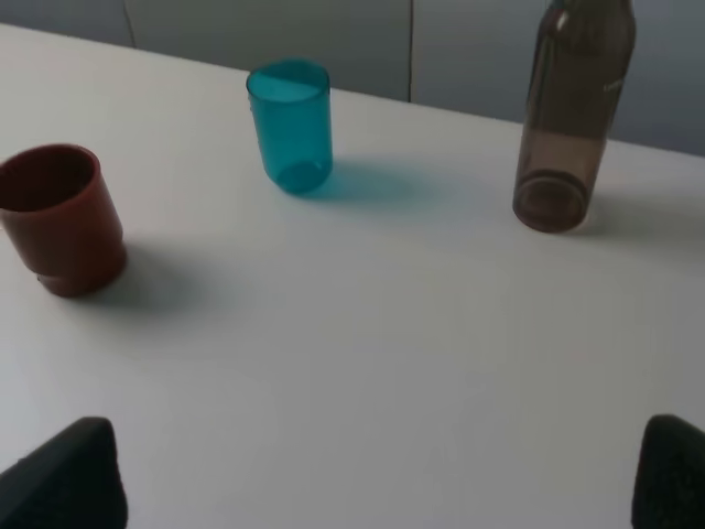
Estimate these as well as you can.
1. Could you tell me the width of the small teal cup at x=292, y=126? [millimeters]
54 millimeters
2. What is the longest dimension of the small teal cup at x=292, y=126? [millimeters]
99 millimeters
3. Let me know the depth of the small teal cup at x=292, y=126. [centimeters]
47.9 centimeters
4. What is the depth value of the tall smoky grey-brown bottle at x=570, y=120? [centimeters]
42.2 centimeters
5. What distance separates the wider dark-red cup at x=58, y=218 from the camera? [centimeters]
40.3 centimeters
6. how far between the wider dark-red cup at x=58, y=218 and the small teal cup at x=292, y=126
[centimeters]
16.8 centimeters
